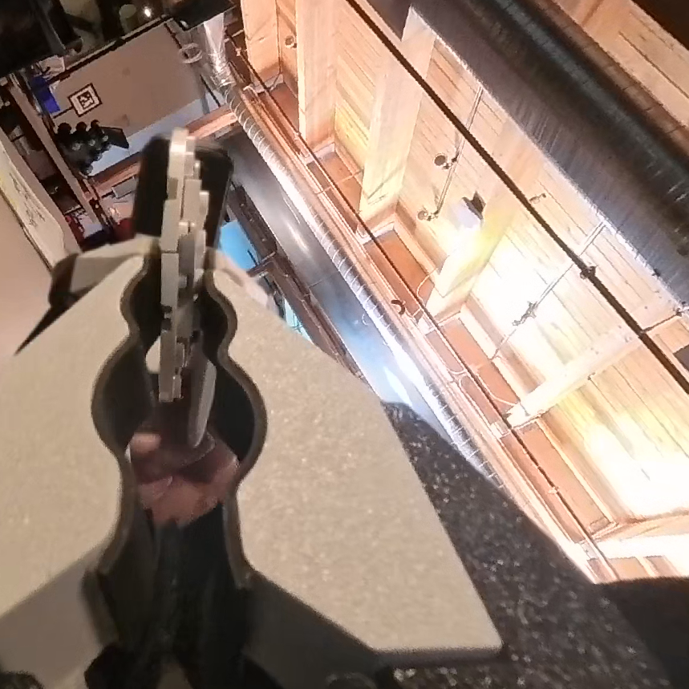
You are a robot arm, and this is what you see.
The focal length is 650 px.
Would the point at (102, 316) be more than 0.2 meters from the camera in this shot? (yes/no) No.
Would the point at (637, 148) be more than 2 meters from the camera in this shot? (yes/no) Yes.
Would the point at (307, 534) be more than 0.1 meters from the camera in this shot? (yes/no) No.
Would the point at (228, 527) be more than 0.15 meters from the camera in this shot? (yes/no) No.
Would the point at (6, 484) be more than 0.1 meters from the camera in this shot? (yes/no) No.
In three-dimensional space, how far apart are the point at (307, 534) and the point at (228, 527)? Around 0.009 meters.
